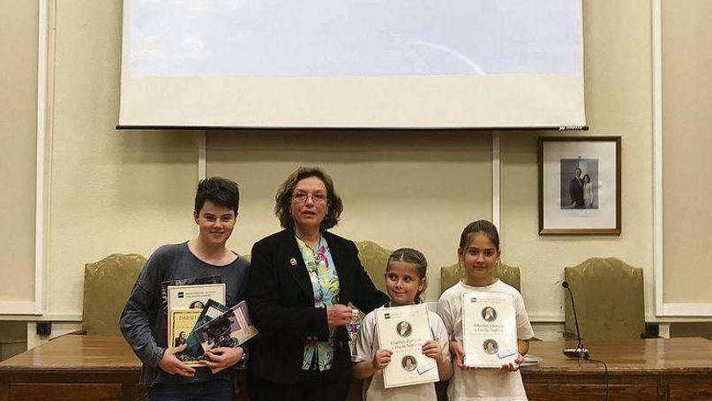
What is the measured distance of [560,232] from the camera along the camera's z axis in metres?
5.39

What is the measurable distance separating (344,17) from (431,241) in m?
1.71

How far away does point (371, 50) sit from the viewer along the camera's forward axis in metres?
5.24

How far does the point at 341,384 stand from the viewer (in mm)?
2950

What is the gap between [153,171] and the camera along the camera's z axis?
545cm

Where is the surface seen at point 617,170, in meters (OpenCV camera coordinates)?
(1.88, -0.21, 5.39)

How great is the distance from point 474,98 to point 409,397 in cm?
272

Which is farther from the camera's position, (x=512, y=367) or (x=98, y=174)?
(x=98, y=174)

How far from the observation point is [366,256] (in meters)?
5.25

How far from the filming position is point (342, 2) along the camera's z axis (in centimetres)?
524

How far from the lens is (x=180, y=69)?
523 cm

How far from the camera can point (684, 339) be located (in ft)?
13.8

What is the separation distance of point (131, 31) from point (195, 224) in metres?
1.42

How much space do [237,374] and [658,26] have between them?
12.9 ft

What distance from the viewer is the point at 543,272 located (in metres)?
5.40

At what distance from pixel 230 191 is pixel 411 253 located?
772mm

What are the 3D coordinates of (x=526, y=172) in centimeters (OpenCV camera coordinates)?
(123, -20, 542)

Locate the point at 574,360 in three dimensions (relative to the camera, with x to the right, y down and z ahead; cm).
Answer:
(105, 77, 357)

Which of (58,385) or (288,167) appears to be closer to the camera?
(58,385)

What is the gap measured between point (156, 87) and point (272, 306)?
9.41ft
